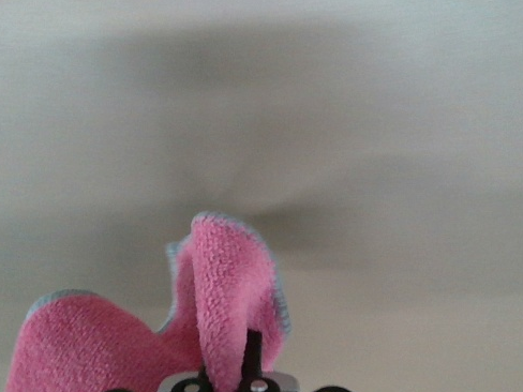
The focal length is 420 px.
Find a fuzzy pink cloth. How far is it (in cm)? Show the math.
Position in the image: (81, 346)
Opposite edges: (23, 324), (284, 338)
Span in pixels = sqrt((284 - 23)^2 + (338 - 324)^2) = 261 px
True span ≈ 10.3 cm
Depth = focal length * true span / span in pixels = 420 * 10.3 / 261 = 16.6 cm
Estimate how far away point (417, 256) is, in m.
0.254
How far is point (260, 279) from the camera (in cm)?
16.1
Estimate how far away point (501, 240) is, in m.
0.242
